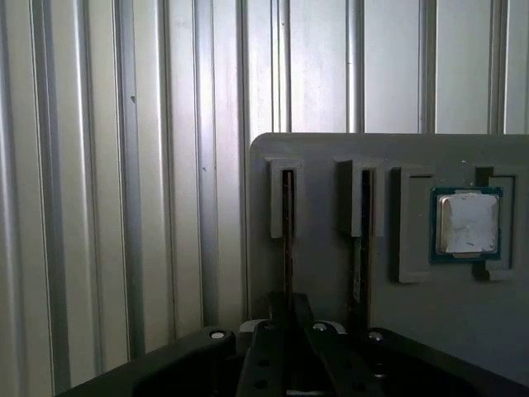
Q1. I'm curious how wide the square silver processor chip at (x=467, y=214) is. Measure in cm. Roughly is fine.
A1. About 3 centimetres across.

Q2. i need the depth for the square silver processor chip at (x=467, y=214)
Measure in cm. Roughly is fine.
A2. It's 16 centimetres away.

